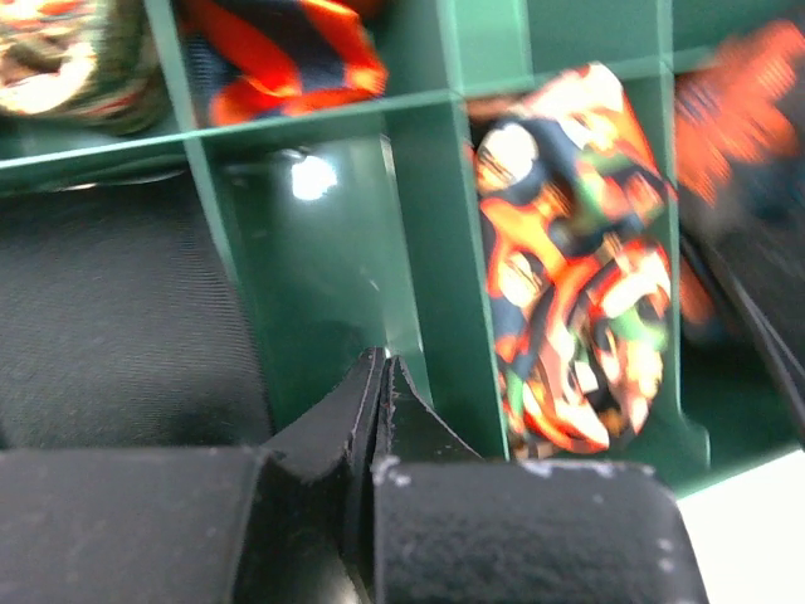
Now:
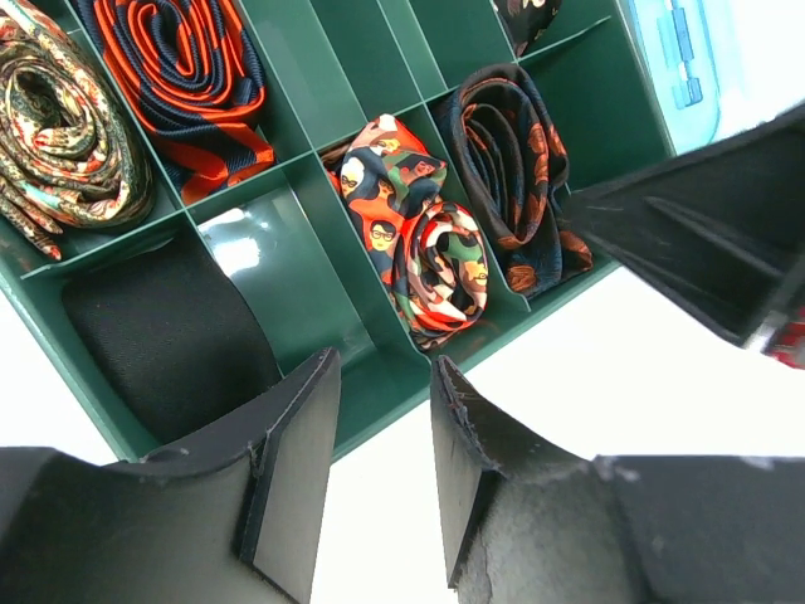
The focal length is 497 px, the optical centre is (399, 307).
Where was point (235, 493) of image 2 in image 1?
on the gripper
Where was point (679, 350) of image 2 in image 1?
out of view
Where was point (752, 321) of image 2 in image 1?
moved
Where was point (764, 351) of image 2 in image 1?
out of view
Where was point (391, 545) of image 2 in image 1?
out of view
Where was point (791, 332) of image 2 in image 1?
out of view
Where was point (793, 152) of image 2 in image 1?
out of view
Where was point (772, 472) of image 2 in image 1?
on the gripper
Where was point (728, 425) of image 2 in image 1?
out of view
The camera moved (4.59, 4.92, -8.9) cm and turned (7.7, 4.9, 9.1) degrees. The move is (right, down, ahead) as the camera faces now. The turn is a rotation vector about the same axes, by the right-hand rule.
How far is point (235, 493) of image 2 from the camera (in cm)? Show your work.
In image 1: it moves with the camera, so can't triangulate
Depth: about 6.2 cm
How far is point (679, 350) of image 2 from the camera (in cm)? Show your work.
In image 1: out of view, so can't triangulate
Depth: about 39.5 cm
